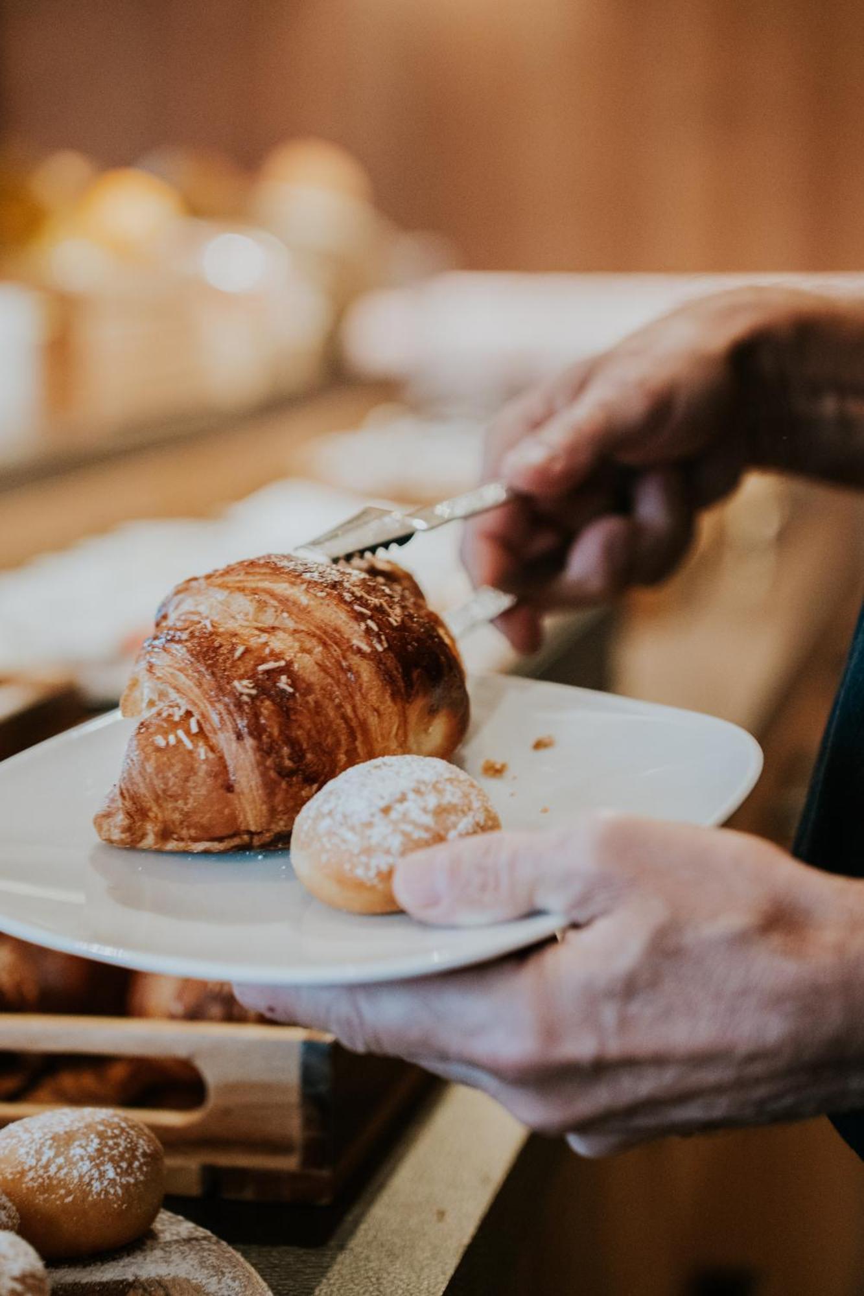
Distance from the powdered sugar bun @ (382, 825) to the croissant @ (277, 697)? 6.2 centimetres
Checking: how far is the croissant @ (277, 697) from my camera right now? 59.8 centimetres
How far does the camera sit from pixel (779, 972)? 54.9 centimetres
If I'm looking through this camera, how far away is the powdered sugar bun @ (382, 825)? 55.8 centimetres
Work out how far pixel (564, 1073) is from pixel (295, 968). 8.7 centimetres
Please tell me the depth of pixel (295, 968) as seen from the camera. 52.1 centimetres
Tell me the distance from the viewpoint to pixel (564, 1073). 55.7 centimetres
